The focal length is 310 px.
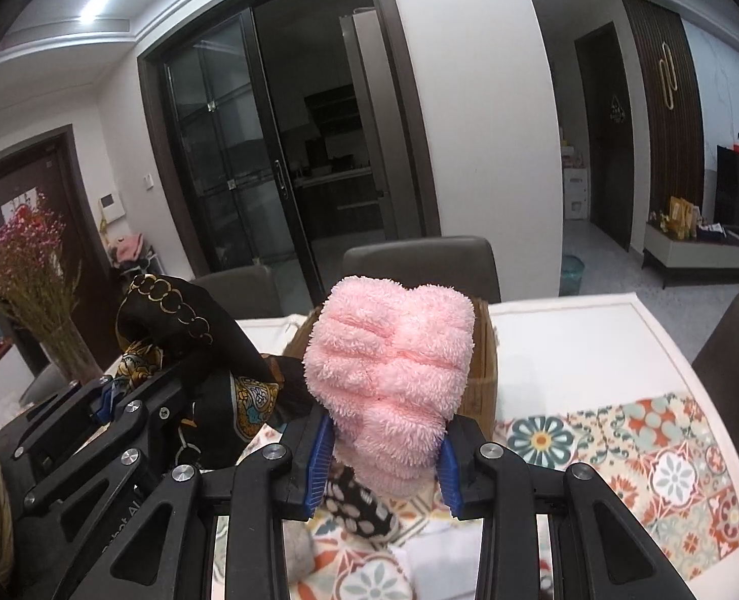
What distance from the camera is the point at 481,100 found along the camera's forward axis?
1.043 m

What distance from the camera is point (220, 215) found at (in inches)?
68.22

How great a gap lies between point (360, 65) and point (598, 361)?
1.613 metres

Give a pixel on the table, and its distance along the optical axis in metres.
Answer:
(579, 337), 0.462 metres

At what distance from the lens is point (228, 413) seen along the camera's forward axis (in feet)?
0.386

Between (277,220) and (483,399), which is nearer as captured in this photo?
(483,399)

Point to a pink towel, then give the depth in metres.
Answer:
(392, 367), 0.090 metres

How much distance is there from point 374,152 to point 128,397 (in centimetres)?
163.6

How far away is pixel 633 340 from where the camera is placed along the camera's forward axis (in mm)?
410

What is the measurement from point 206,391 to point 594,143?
145.00 inches

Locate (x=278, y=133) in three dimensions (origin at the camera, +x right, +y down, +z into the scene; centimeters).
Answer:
(-47.3, -86.2, 140.1)

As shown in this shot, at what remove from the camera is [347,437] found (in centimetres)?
9.5

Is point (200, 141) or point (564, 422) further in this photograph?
point (200, 141)

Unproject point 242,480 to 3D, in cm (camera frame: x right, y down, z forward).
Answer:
(-3.1, 4.4, 6.3)

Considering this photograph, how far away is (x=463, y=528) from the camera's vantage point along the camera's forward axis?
25.3 cm

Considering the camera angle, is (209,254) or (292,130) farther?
(292,130)

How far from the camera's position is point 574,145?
272.6cm

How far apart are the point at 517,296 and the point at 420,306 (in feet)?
5.085

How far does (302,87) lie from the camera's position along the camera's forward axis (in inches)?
114.24
